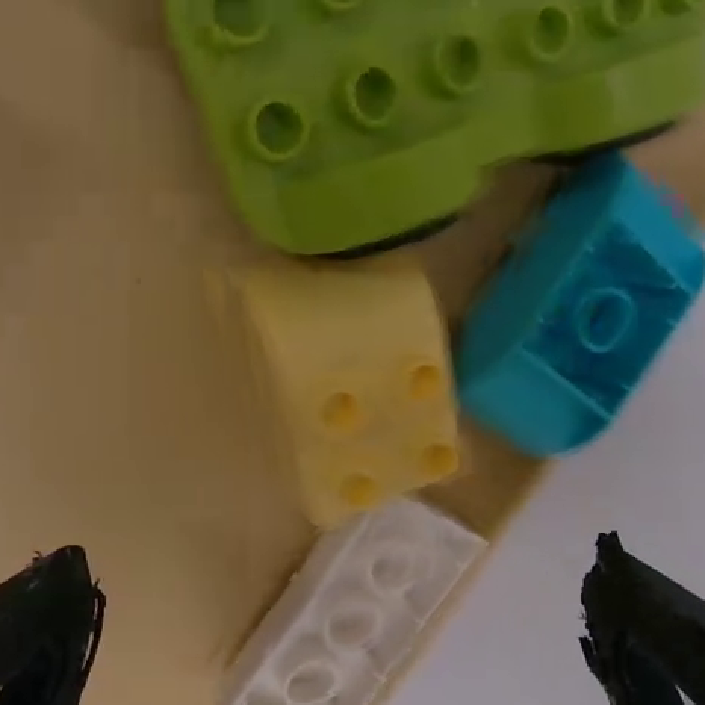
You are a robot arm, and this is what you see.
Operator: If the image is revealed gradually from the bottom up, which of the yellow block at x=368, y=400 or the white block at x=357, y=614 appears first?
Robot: The white block
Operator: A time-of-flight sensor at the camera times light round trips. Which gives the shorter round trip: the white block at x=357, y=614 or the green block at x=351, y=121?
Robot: The green block
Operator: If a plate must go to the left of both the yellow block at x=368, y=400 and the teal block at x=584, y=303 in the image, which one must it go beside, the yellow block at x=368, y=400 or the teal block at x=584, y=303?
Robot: The yellow block
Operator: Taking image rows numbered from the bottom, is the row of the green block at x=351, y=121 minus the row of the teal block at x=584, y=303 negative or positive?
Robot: Positive
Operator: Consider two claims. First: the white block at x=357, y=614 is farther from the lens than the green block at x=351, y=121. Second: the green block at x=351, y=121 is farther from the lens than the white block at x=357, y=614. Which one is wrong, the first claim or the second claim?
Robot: The second claim
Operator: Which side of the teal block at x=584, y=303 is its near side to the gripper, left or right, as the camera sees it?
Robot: Left
